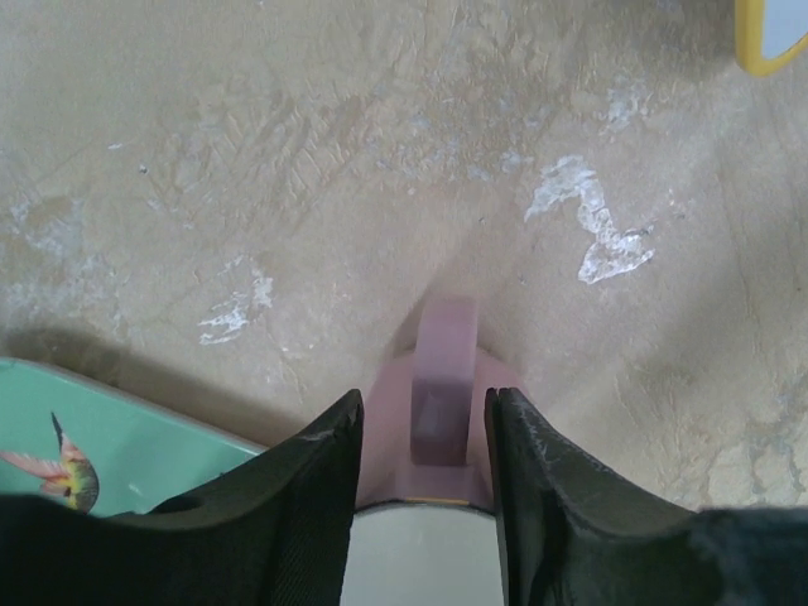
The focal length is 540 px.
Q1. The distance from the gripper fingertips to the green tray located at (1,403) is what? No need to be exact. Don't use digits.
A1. Twenty-three centimetres

